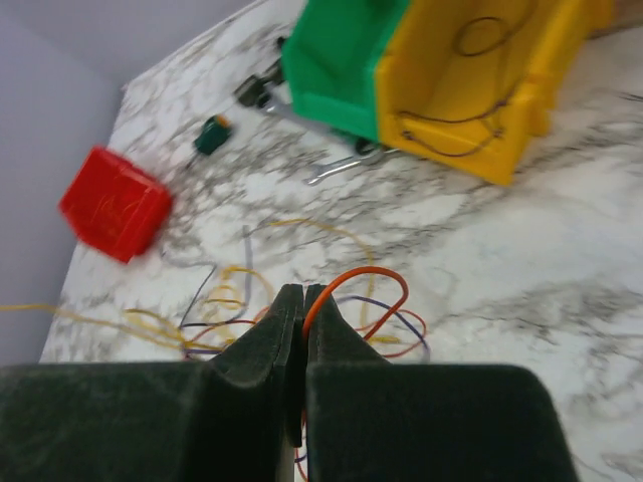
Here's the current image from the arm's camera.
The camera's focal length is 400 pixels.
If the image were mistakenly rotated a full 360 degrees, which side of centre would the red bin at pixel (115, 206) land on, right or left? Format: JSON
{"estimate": "left"}

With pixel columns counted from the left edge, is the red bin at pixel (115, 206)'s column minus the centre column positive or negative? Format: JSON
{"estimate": "negative"}

